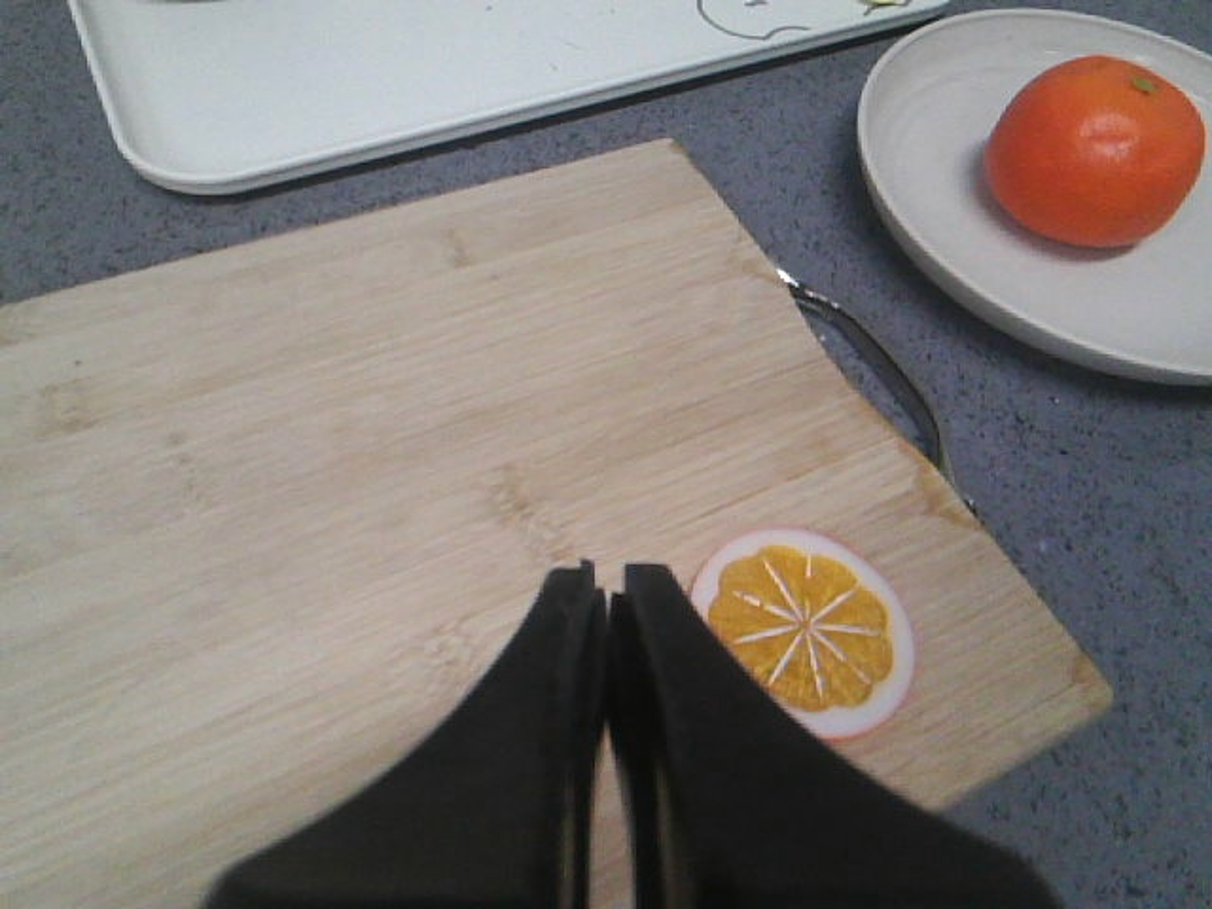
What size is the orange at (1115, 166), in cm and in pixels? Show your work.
Actual size: about 6.9 cm
Opposite edges: (1013, 98), (1177, 207)
Apparent size = sqrt((1177 - 1013)^2 + (207 - 98)^2) = 197 px
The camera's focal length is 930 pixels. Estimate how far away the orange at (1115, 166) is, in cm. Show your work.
Distance = focal length * actual size / apparent size = 930 * 6.9 / 197 = 32.6 cm
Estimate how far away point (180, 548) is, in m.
0.241
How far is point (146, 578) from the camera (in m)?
0.236
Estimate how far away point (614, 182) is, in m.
0.335
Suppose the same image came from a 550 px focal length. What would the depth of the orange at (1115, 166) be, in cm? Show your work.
Distance = focal length * actual size / apparent size = 550 * 6.9 / 197 = 19.3 cm
